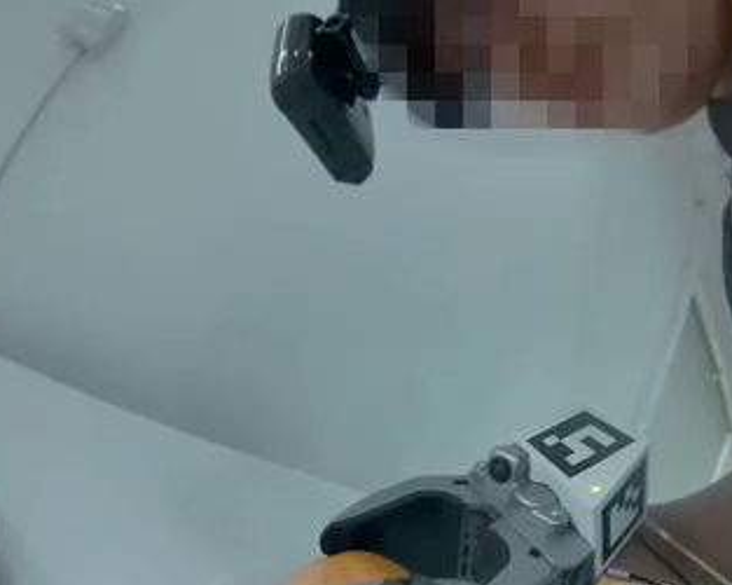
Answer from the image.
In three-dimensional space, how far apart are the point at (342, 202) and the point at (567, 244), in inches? It comes to 26.6 in.
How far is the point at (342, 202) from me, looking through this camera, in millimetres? It's about 671 mm away.
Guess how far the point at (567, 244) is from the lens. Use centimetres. About 95.9 cm.
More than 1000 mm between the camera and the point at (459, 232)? no
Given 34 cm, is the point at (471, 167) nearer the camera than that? no
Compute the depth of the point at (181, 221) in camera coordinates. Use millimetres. Roughly 553 mm from the viewpoint.
